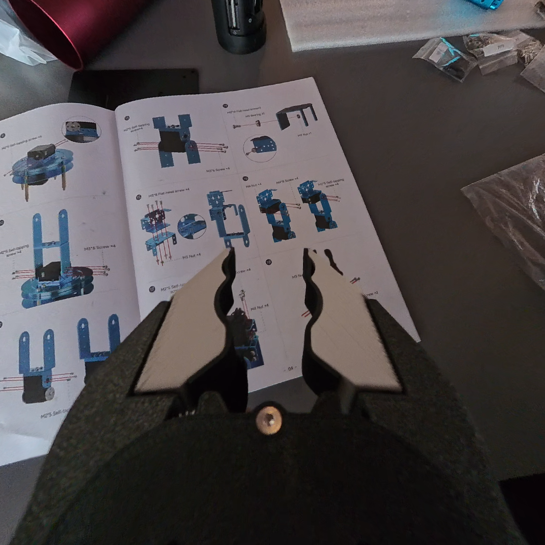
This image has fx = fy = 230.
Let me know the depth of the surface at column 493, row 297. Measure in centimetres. 19.2 cm
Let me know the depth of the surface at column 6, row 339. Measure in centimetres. 16.9 cm
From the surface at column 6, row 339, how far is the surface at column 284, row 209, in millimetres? 237 mm
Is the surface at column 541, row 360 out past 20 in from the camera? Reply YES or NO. NO
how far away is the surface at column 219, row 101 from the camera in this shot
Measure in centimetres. 23.6 cm
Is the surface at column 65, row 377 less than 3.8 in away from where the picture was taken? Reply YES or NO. NO
